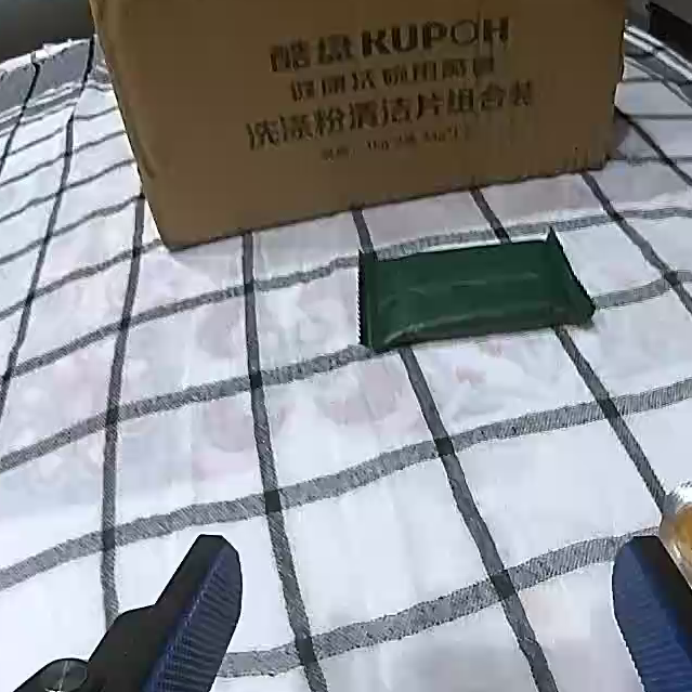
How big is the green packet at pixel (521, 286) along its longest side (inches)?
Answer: 3.5 in
